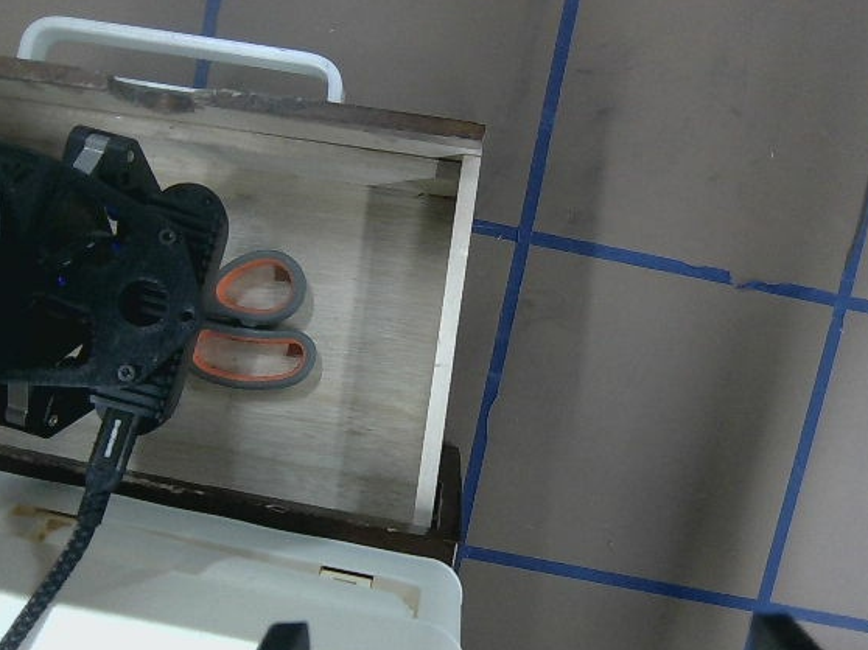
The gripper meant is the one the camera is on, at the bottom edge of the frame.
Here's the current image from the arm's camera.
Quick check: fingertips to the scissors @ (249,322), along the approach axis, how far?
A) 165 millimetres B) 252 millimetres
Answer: B
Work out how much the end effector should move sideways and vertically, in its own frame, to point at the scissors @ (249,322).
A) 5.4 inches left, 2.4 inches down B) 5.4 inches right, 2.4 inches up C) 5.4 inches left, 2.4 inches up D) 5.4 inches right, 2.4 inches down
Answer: C
